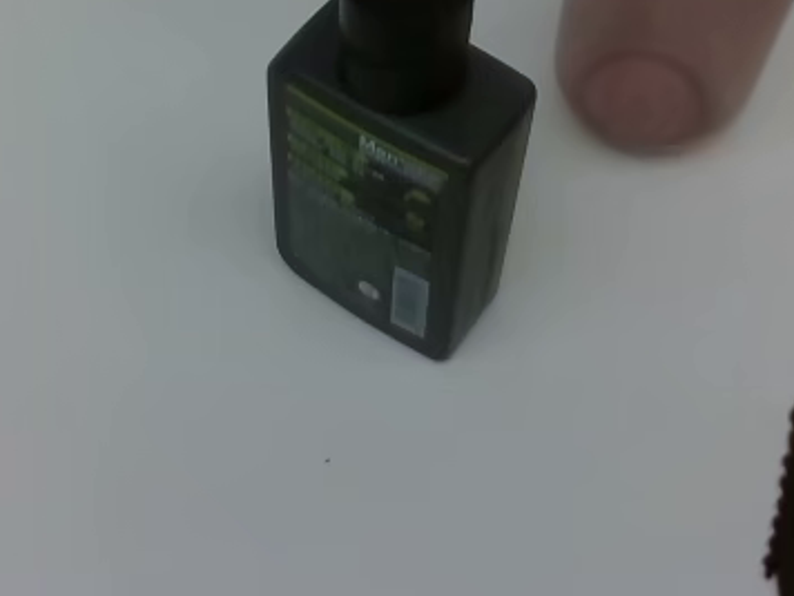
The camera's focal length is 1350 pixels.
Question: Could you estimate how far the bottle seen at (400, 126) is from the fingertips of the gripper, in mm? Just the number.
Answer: 203

